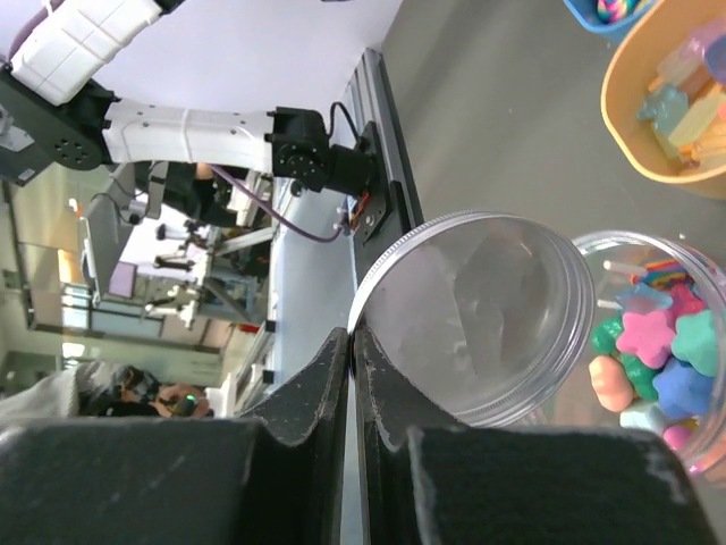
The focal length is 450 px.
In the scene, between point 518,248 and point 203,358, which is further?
point 203,358

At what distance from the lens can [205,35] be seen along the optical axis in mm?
761

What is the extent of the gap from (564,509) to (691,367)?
172 millimetres

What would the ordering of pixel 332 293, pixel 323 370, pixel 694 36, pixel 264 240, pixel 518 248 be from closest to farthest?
pixel 323 370, pixel 518 248, pixel 694 36, pixel 332 293, pixel 264 240

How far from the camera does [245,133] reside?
53.3 centimetres

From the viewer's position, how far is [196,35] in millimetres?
760

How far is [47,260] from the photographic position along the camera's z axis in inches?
165.58

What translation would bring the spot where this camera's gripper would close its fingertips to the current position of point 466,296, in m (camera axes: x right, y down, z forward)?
(0.041, -0.013, 0.012)

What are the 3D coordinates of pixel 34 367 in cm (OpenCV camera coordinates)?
(-311.1, 86.2, 416.2)

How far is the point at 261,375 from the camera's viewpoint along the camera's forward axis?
94.1 cm

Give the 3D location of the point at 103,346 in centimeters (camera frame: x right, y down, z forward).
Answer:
(-262.8, 71.5, 446.9)

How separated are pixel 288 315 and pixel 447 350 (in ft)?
2.533

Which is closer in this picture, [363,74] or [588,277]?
[588,277]

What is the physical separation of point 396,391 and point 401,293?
6.4 centimetres

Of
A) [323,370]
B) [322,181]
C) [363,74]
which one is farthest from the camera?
[363,74]

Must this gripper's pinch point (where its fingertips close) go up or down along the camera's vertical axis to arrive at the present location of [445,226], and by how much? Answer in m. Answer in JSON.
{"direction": "up", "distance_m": 0.037}

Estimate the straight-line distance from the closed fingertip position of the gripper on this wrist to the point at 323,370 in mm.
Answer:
46

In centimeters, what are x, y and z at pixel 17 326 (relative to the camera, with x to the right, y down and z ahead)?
(-325.2, 47.2, 413.6)

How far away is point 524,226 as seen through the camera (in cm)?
15.6

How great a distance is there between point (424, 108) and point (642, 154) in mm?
347

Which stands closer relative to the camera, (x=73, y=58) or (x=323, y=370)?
(x=323, y=370)

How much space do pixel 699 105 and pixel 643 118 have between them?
2.6cm

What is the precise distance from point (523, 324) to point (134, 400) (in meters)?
0.988

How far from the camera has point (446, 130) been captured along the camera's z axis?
47.3cm

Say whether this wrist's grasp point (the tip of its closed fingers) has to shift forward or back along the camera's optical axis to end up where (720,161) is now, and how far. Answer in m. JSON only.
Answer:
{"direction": "forward", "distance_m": 0.047}

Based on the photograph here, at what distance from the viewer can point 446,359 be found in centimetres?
16.3

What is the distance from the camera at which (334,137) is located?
862 mm
